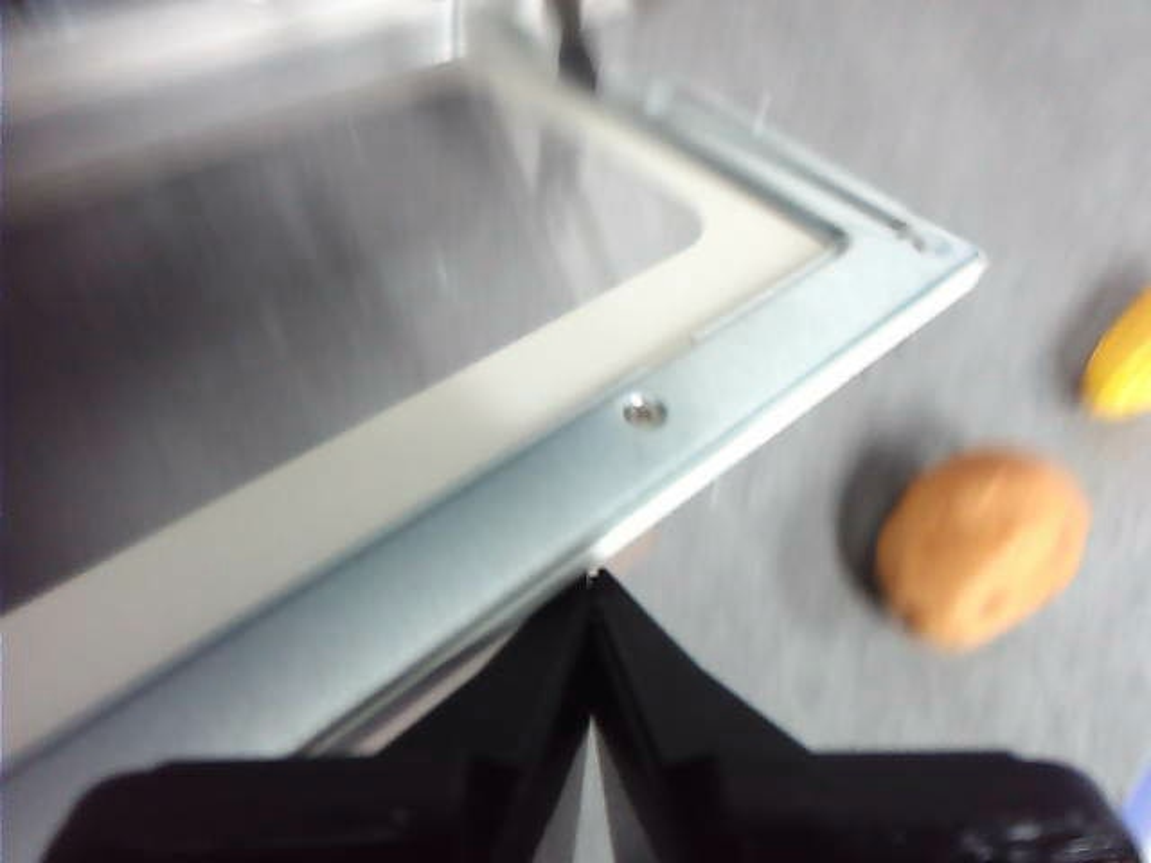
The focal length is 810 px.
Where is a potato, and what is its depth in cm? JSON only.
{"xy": [984, 538], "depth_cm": 28.2}
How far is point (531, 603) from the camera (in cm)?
12.0
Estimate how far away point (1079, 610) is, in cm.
38.2
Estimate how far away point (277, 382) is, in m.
0.227
